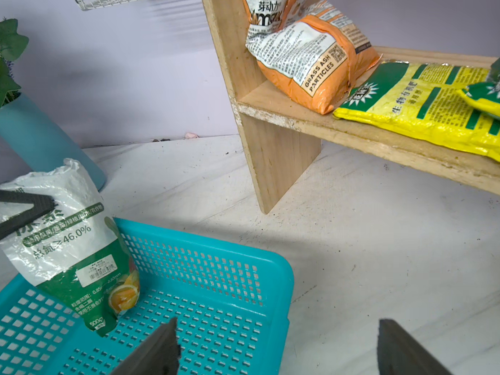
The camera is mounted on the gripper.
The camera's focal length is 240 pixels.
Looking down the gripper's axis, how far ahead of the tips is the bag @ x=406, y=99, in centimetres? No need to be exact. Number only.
16
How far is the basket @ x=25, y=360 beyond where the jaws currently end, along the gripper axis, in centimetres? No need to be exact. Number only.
13
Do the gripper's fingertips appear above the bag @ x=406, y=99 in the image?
no
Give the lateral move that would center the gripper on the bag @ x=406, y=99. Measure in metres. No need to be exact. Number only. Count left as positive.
-0.11
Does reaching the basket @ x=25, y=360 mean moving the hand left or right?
left
